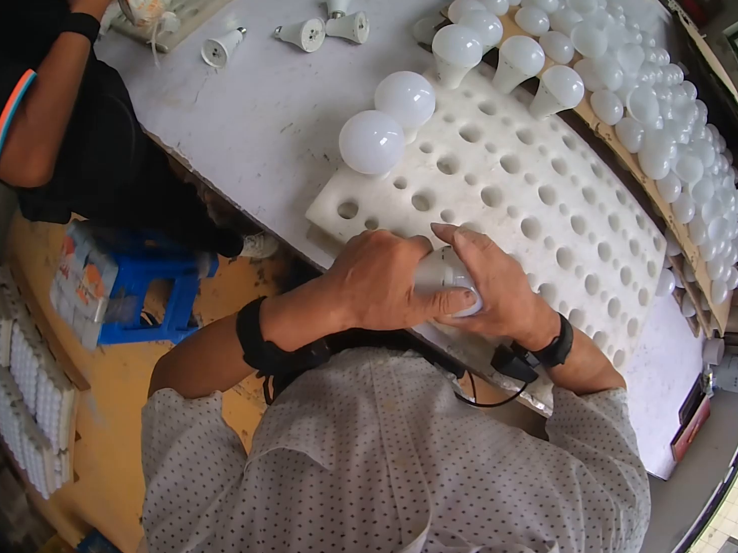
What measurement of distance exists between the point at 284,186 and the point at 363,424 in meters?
0.327

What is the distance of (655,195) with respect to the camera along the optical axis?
14.32 inches

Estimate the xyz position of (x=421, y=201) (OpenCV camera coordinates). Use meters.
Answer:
(0.069, -0.099, 0.392)

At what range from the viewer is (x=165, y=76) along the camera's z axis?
1.319 ft

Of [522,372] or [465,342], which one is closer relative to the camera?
[522,372]

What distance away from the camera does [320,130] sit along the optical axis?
0.422 metres

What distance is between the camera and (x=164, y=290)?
1072 mm

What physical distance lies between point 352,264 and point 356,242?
23mm

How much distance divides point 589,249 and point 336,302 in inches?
15.05

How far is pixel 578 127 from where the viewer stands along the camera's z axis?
389 millimetres

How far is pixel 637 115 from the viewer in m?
0.319

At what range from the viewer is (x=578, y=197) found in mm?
376

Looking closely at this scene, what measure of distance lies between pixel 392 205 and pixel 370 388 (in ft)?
0.684

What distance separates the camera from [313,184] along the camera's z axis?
16.54 inches

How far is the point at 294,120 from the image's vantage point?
42.0 cm

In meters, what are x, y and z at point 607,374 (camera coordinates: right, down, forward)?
(0.299, 0.129, 0.290)

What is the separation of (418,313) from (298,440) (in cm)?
14.0

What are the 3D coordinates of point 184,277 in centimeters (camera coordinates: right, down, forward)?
(-62.3, 1.0, 90.5)

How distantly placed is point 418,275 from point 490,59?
0.395 meters
